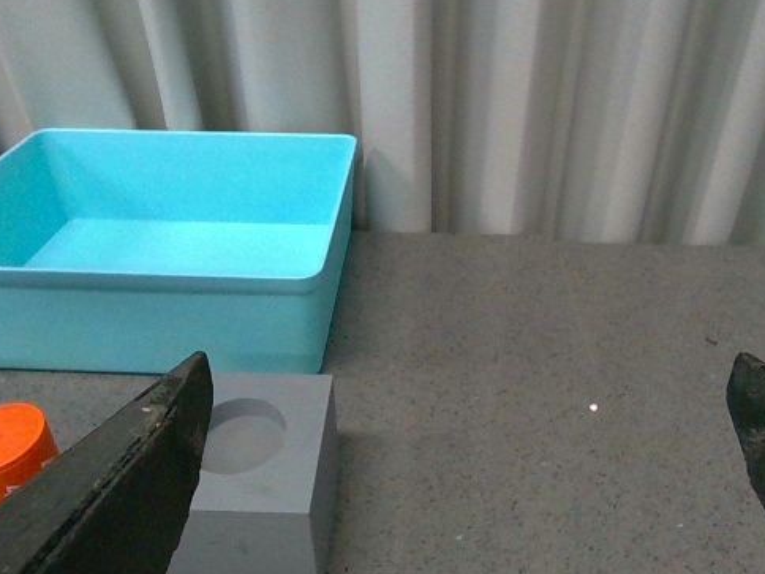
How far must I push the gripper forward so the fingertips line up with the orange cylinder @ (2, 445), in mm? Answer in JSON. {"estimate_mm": 144}
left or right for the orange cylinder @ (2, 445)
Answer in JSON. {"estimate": "left"}
